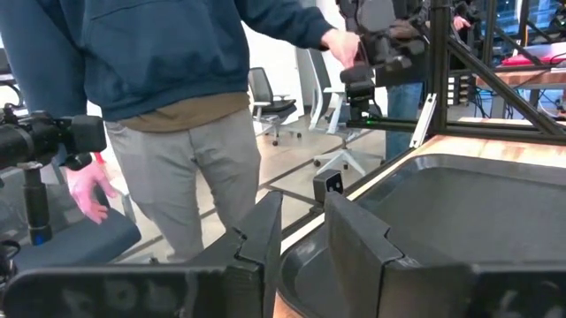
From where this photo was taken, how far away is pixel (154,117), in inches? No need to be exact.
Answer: About 24in from the camera.
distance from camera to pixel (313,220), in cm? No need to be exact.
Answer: It's 45cm away.
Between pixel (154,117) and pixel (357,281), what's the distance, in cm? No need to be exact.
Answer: roughly 63cm
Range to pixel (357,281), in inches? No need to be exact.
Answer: It's roughly 3in from the lens.
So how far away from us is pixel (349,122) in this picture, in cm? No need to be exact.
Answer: The camera is 92cm from pixel (349,122).
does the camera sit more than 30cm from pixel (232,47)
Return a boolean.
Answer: True
